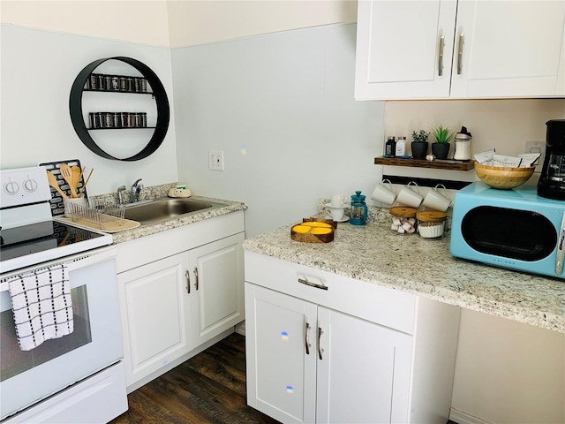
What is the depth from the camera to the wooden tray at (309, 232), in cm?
181.6
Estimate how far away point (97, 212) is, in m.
2.195
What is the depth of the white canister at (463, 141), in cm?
177.9
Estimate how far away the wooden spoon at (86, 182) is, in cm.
233.4
